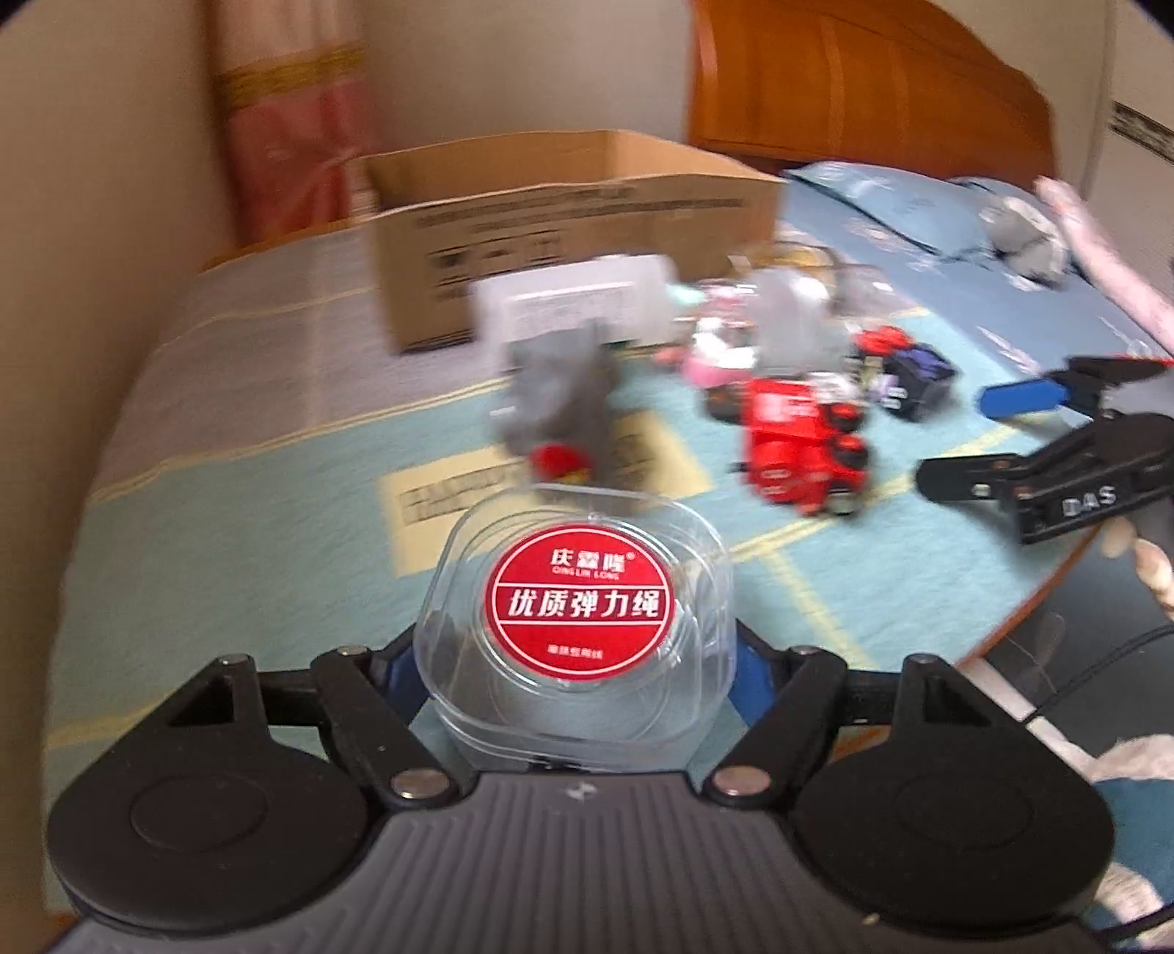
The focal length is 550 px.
Is the gripper opening of 0.03 m too narrow to fit around the red round label? Answer yes or no.
Answer: Yes
In the image, does the cardboard box @ column 470, row 210 appear up or down from the red round label?
Answer: up
If the gripper picked up the red round label, would it bring it closer to the camera or farther from the camera to place it at the cardboard box @ column 470, row 210?
Answer: farther
